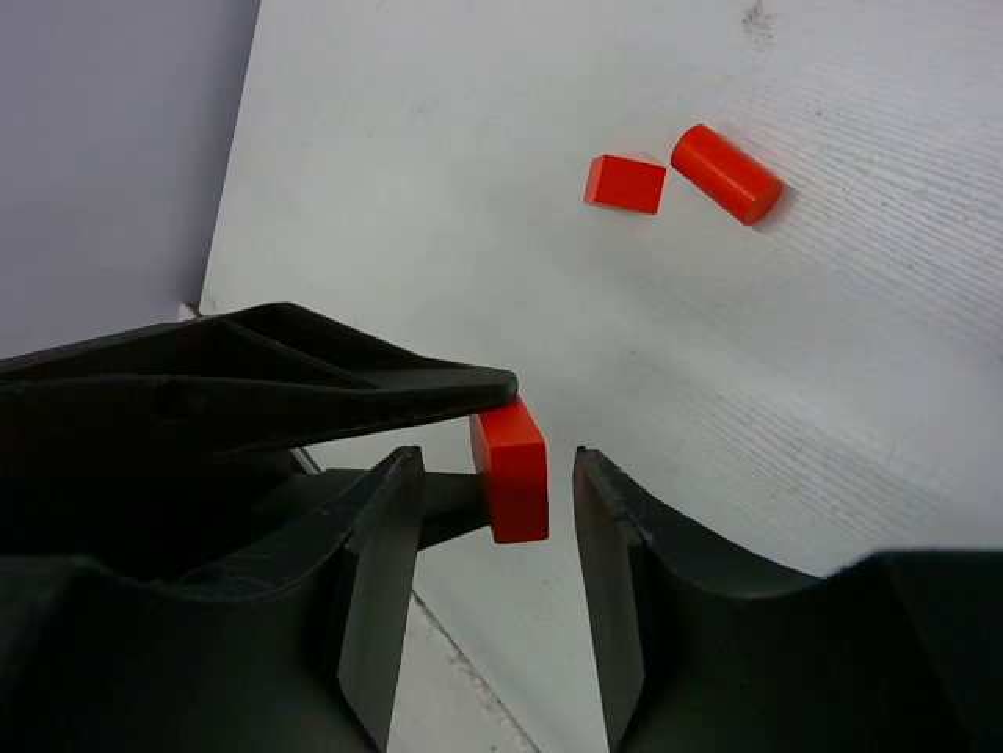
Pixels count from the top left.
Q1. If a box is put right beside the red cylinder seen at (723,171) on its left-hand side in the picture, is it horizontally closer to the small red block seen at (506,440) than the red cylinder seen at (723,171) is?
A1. yes

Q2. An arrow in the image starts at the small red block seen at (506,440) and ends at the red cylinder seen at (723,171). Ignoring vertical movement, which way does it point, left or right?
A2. right

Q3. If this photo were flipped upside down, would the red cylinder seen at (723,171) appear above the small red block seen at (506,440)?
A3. no

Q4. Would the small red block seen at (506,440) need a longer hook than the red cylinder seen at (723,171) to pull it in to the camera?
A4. no

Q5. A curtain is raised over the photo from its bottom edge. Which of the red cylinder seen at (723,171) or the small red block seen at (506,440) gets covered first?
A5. the small red block

